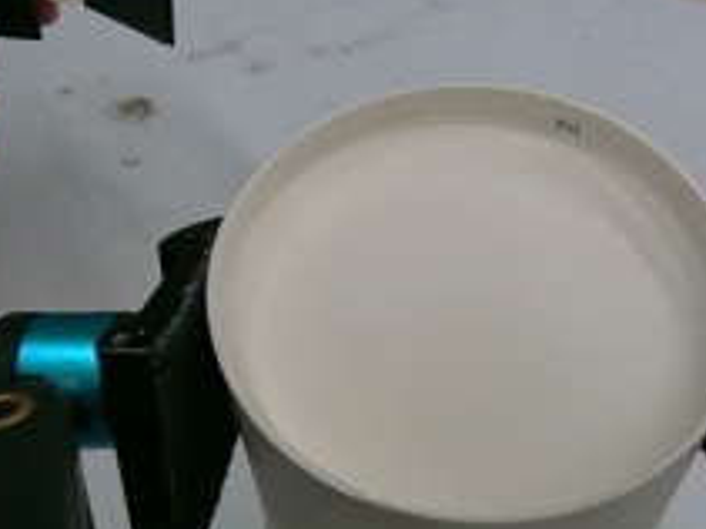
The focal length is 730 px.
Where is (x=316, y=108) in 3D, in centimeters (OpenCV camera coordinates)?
(-1.9, -8.2, 39.4)

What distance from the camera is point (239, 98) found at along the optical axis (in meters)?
0.408

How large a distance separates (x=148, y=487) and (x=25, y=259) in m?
0.265

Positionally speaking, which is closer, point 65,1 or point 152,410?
point 152,410

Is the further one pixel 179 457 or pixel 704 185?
pixel 704 185

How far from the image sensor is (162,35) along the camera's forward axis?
243mm

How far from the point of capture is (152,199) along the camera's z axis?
34.4 centimetres

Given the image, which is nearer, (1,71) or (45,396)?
(45,396)

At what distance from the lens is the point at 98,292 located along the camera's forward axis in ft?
0.976

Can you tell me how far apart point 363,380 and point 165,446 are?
0.074 ft

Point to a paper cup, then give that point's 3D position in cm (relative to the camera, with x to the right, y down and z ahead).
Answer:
(476, 393), at (1.3, 1.4, 7.6)

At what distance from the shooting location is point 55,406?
0.070m

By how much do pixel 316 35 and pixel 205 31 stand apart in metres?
0.073

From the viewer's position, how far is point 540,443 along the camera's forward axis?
73mm

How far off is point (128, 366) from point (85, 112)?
368mm

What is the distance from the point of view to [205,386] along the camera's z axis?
0.087 metres

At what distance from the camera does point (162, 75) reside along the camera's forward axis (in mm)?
438

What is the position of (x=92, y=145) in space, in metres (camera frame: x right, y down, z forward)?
(-0.133, -0.060, 0.384)
